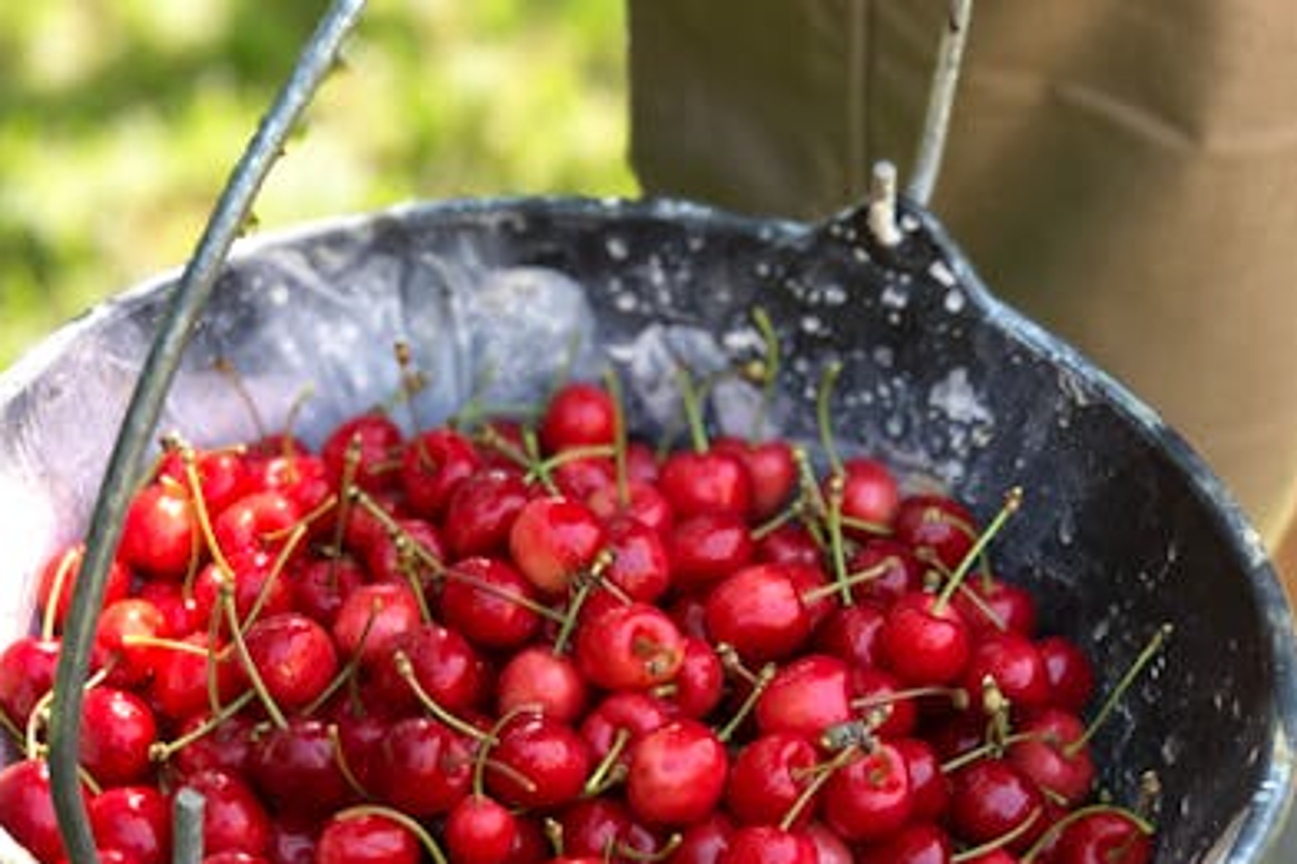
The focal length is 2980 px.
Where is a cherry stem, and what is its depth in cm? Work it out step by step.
Position in the image: (243, 650)
Endpoints: (220, 577), (279, 726)
Apparent size = √((279 - 220)² + (726 - 577)²) = 160 px
True size ≈ 3.3 cm
Distance = focal length × true size / apparent size = 2980 × 3.3 / 160 = 61.5 cm
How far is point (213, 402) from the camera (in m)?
0.69
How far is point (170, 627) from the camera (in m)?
0.64
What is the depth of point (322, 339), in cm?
70.1
